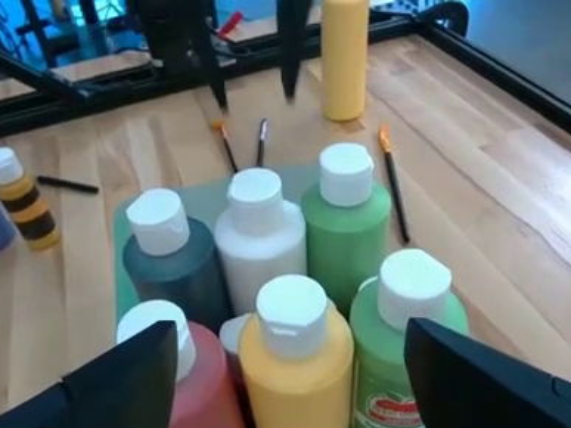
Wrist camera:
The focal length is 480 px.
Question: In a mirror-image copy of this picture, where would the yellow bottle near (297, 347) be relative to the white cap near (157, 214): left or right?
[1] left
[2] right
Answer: [1]

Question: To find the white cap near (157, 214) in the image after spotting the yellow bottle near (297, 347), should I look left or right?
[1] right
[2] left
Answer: [2]

